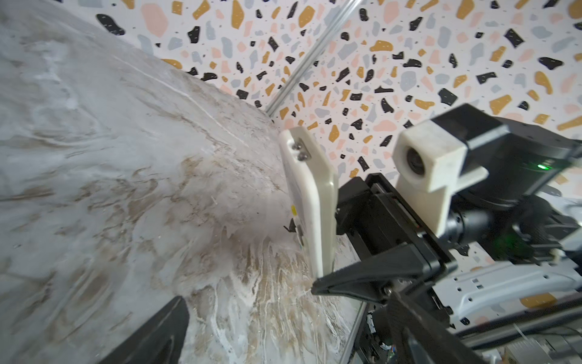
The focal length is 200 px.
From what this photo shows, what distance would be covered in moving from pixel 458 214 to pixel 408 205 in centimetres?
5.7

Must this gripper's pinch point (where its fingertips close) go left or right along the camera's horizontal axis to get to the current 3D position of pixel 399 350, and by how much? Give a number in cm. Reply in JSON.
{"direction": "right", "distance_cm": 5.0}

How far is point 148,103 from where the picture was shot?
37.2 centimetres

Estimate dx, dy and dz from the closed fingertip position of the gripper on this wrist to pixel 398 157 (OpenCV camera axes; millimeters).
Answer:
(79, -73, 50)

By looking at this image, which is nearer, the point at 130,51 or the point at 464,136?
the point at 464,136

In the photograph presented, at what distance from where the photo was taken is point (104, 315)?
0.172 meters

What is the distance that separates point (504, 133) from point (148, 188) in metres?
0.341

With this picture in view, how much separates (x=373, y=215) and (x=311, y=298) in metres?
0.242

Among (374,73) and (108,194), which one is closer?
(108,194)

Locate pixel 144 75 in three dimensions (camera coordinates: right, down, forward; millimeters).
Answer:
(-290, -220, 415)

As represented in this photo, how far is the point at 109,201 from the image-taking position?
8.96 inches

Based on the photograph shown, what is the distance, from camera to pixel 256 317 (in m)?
0.271

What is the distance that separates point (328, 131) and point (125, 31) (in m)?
0.647

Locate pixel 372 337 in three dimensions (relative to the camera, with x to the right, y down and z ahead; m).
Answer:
(0.174, 0.278, 0.417)

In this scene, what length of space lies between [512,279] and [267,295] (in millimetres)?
409

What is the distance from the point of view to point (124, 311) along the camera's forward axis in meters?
0.182

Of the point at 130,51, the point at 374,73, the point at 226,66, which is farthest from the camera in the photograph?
the point at 374,73

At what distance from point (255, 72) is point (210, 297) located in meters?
0.721

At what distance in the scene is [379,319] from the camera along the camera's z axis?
0.431 meters

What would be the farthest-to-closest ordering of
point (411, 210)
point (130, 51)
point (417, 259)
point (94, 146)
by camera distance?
point (130, 51)
point (94, 146)
point (411, 210)
point (417, 259)

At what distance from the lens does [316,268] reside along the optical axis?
5.50 inches

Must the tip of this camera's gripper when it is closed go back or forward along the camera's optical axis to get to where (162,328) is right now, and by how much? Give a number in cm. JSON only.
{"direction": "back", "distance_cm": 1.8}

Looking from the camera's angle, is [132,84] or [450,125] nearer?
[450,125]

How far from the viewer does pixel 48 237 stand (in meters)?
0.176

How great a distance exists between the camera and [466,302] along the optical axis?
357 mm

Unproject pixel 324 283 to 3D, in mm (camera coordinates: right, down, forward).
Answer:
(27, 62, 147)

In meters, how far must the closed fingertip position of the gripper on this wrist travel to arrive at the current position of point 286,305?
0.254
